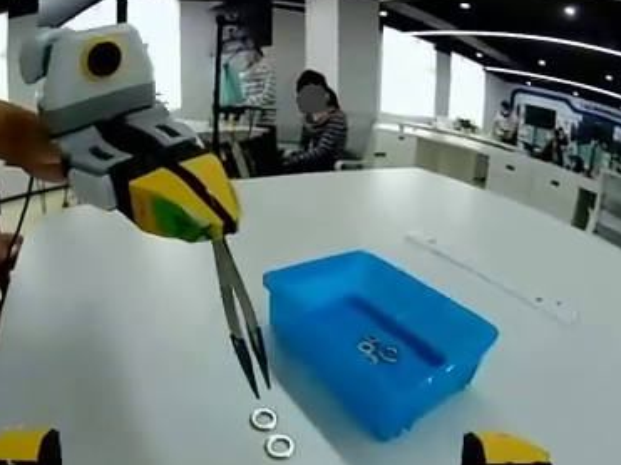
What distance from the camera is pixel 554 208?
2.04m

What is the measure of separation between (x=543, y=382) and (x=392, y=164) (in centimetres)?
328.0

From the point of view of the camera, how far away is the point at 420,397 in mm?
188

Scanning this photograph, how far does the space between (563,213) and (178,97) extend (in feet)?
13.72

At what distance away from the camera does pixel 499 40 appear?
4537mm

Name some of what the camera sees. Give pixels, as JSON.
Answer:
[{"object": "tweezers", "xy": [238, 306]}]

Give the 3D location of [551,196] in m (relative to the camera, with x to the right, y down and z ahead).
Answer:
(1.697, -0.307, 2.056)

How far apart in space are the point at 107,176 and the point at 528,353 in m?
0.37

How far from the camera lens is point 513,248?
56.0 centimetres

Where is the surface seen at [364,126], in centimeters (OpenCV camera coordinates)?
(39.3, -76.5, 244.3)

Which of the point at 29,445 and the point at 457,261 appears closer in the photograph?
the point at 29,445

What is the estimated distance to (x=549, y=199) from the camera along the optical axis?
2.07m

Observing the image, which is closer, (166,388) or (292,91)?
(166,388)

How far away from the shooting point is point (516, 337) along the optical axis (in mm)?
315

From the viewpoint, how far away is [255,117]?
94.55 inches

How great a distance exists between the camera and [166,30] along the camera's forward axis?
360.6cm

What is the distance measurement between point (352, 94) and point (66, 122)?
4352 millimetres

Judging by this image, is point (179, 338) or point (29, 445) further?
point (179, 338)
